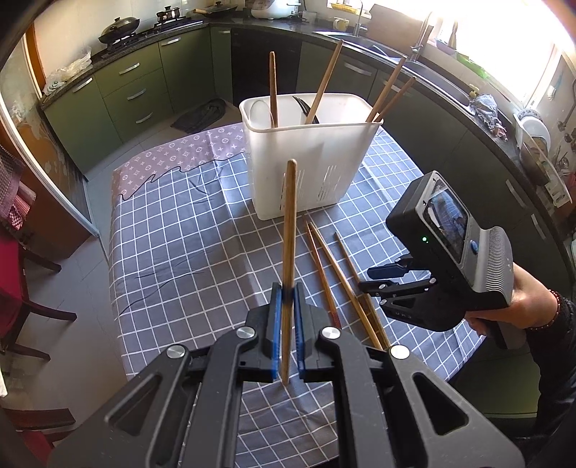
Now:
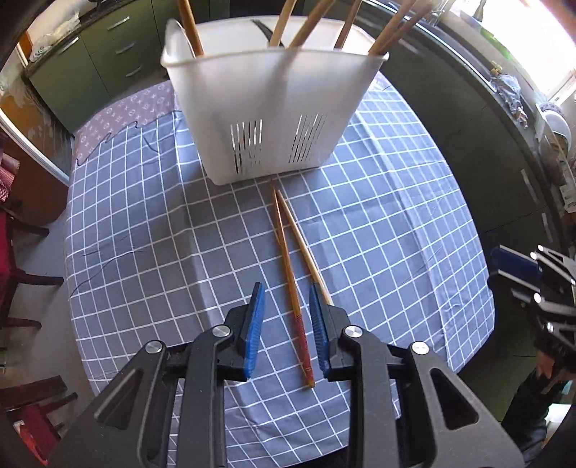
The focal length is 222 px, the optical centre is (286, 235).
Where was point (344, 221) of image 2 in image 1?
[360, 242]
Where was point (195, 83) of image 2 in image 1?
[270, 144]
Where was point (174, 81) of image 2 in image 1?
[253, 140]
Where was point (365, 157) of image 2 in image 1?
[370, 193]
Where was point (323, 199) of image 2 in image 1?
[343, 227]
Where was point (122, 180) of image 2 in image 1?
[174, 215]
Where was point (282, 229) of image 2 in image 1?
[316, 250]
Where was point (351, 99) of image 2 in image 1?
[359, 154]
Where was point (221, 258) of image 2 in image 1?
[272, 274]
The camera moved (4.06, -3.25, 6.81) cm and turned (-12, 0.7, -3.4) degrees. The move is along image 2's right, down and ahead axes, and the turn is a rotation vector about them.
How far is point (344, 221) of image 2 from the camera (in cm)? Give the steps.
Same point in image 1: (360, 242)
Lens distortion: small
With the camera's turn undone = (360, 242) rotated by (12, -0.7, 3.4) degrees = (359, 200)
Disparity in y = 200 - 221 = -21 px
Pixels from centre = 200 - 235 = -35 px
Depth = (focal length * move down - pixels from centre * move ahead) / disparity = (222 * (-3.25) - (-35) * 6.81) / (-21) = (-721.5 - (-238.35)) / (-21) = -483.15 / (-21) = 23.0 cm
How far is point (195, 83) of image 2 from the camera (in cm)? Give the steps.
Same point in image 1: (270, 144)
Lens distortion: too large to triangulate
Depth by eye ≈ 9.4 cm
